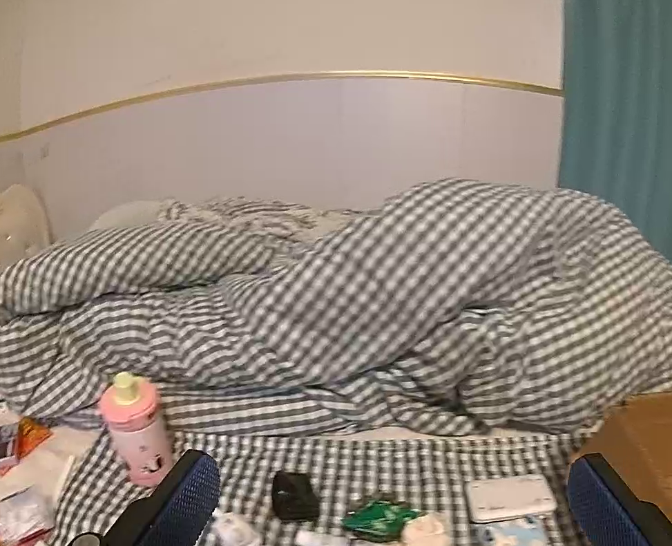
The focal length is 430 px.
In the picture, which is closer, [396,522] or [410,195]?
[396,522]

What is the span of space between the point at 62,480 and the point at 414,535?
0.514 m

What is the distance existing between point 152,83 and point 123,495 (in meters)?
1.325

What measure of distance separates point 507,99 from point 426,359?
1038mm

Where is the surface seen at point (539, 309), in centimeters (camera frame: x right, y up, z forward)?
(27.7, -4.6, 53.6)

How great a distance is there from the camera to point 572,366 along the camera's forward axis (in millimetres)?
498

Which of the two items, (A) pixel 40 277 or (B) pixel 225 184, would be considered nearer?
(A) pixel 40 277

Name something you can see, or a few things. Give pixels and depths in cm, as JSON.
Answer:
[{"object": "blue tissue pack", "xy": [514, 541], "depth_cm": 36.0}, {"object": "bunched checked duvet", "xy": [340, 303], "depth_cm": 54.0}, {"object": "crumpled cloth", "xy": [417, 544], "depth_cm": 36.7}, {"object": "black case", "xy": [292, 495], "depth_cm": 44.6}, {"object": "white tube", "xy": [331, 544], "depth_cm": 39.9}, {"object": "green wrapper", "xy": [377, 513], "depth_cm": 41.1}]

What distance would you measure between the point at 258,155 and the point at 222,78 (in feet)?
1.000

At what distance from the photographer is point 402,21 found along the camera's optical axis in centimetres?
117.7

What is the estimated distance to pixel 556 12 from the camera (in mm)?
1087

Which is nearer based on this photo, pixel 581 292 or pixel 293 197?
pixel 581 292

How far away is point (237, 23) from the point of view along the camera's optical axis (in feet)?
4.015

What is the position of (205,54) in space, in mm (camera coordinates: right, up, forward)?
(-457, 748, 1267)

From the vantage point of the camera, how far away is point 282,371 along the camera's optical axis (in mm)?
563

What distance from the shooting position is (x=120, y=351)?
0.595 meters

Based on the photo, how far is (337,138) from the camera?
52.11 inches

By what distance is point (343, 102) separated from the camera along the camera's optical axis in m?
1.285
